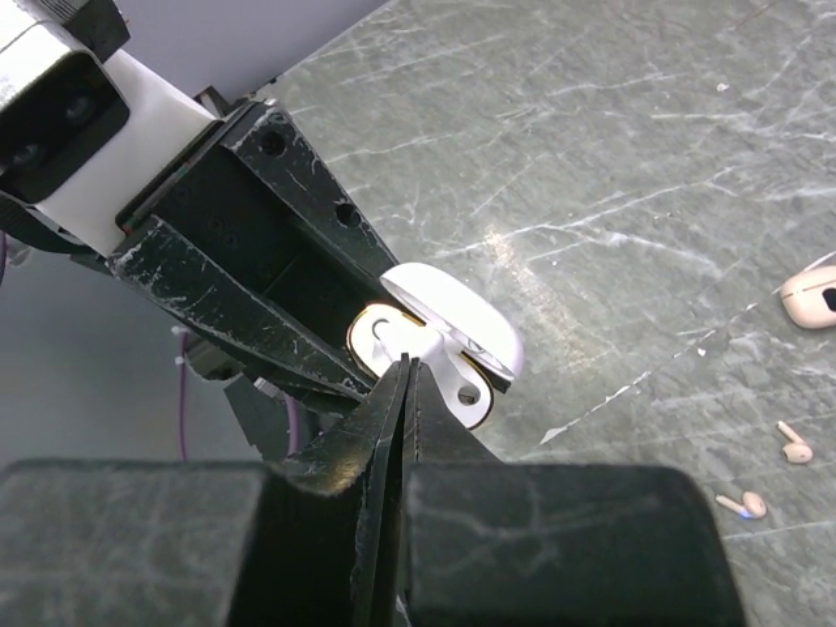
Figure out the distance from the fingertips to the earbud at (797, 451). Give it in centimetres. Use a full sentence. The Euclidean distance from the gripper fingertips to the earbud at (797, 451) is 37.5 cm.
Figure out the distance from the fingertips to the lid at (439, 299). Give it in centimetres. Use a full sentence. The Euclidean distance from the gripper fingertips to the lid at (439, 299) is 2.4 cm.
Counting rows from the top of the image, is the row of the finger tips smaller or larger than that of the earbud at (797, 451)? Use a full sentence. The row number is smaller for the finger tips.
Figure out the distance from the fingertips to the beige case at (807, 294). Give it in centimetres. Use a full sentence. The Euclidean distance from the gripper fingertips to the beige case at (807, 294) is 38.8 cm.
